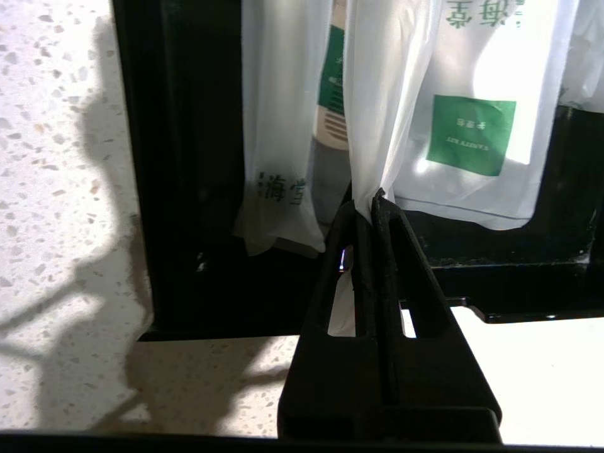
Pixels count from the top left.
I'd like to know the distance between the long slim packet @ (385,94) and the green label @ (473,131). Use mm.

Roughly 45 millimetres in a straight line.

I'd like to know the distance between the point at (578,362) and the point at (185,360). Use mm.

Roughly 223 millimetres in a straight line.

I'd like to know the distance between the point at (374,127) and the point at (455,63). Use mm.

Roughly 47 millimetres in a straight line.

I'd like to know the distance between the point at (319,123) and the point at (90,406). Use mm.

Roughly 184 millimetres in a straight line.

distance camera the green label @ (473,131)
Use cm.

Around 15.2 centimetres.

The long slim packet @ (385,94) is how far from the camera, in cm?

13.2 centimetres.

